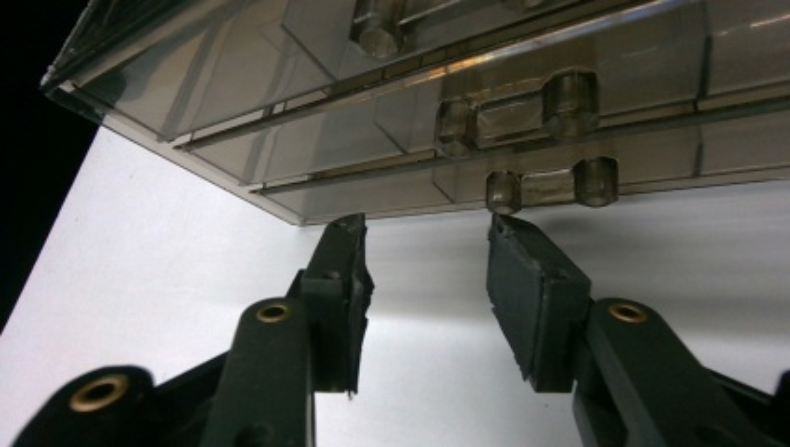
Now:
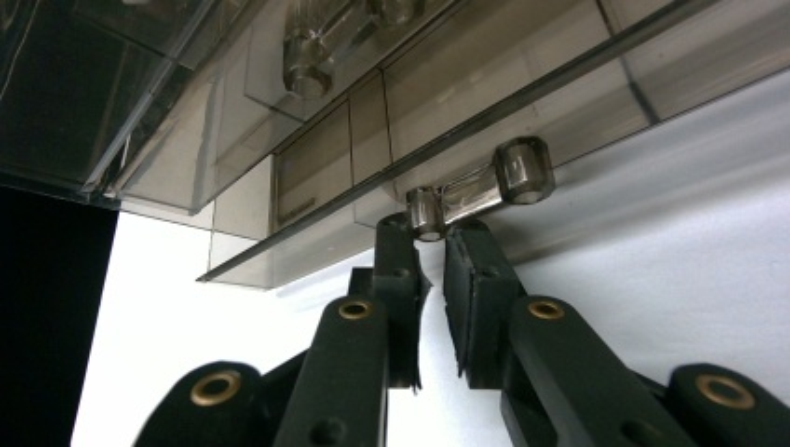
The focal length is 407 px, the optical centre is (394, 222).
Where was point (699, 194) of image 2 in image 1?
[727, 329]
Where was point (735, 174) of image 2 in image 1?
[759, 323]
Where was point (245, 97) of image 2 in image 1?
[373, 123]
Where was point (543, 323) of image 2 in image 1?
on the gripper
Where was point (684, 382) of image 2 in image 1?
on the gripper
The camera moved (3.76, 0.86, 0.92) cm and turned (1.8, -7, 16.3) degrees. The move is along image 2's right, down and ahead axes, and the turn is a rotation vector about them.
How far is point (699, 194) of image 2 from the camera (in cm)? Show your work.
Match in image 1: (727, 329)
Lens distortion: small
Corrected for the turn = (727, 329) rotated by (-1.8, 7, -16.3) degrees = (843, 238)
Disparity in x = 843 - 699 = 144 px
Pixels from centre = 843 - 394 = 449 px
Depth = (focal length * move right - pixels from centre * move ahead) / disparity = (407 * 3.76 - 449 * 0.92) / 144 = (1530.32 - 413.08) / 144 = 1117.24 / 144 = 7.8 cm
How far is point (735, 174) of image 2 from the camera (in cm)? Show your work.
Match in image 1: (759, 323)
Lens distortion: small
Corrected for the turn = (759, 323) rotated by (-1.8, 7, -16.3) degrees = (881, 222)
Disparity in x = 881 - 735 = 146 px
Pixels from centre = 881 - 394 = 487 px
Depth = (focal length * move right - pixels from centre * move ahead) / disparity = (407 * 3.76 - 487 * 0.92) / 146 = (1530.32 - 448.04) / 146 = 1082.28 / 146 = 7.4 cm
